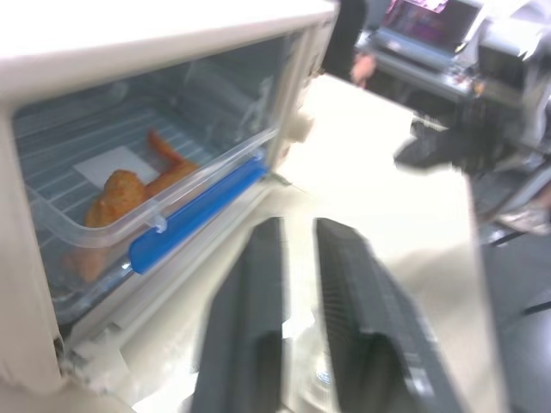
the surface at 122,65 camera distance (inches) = 4.7
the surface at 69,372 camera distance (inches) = 7.4
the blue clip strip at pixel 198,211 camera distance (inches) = 10.2
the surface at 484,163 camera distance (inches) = 11.6
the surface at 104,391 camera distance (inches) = 7.4
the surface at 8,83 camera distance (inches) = 3.6
